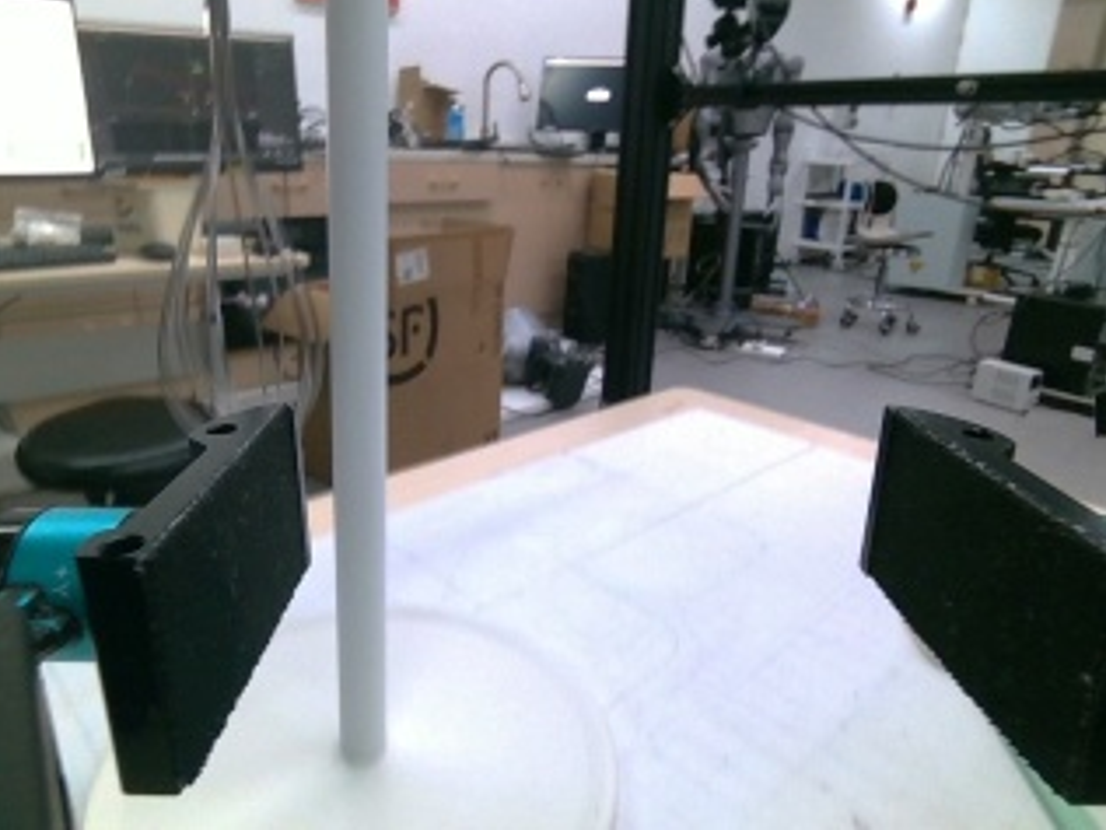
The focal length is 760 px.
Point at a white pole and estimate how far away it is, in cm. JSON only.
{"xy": [365, 383], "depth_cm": 25.4}
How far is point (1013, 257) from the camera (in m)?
4.551
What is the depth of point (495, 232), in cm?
201.4
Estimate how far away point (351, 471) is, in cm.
26.4
